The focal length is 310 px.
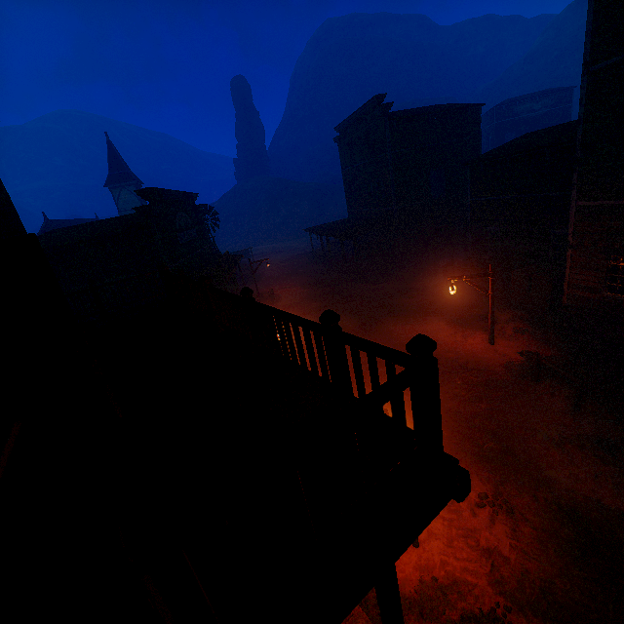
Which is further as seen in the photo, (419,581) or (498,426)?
(498,426)

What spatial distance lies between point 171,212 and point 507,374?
1848 cm

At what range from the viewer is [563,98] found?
44.9 m

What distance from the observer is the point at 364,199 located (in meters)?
29.2

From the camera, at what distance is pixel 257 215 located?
236 feet

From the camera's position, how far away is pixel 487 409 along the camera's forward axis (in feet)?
31.4

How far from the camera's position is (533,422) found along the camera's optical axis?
8766mm

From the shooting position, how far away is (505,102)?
46.8m

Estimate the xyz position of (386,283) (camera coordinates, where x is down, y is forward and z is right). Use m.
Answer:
(-2.17, 23.52, 5.62)

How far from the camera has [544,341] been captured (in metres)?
12.4

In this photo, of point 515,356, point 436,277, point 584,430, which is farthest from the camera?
point 436,277

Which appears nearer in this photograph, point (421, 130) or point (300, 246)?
point (421, 130)

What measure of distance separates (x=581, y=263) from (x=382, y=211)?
16.9 metres

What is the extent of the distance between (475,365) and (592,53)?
10453mm

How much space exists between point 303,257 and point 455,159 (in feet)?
68.2

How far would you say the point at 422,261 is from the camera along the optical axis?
944 inches

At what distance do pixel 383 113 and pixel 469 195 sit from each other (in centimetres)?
895

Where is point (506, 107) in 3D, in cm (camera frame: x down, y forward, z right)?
(-3067, 4684, 2920)

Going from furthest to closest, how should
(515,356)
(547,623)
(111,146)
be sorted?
(111,146) > (515,356) > (547,623)

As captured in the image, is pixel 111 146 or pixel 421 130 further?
pixel 111 146

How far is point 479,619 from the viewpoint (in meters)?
5.12

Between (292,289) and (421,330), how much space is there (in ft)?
46.4

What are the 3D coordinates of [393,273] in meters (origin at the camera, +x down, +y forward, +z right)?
(-3.16, 25.58, 6.67)
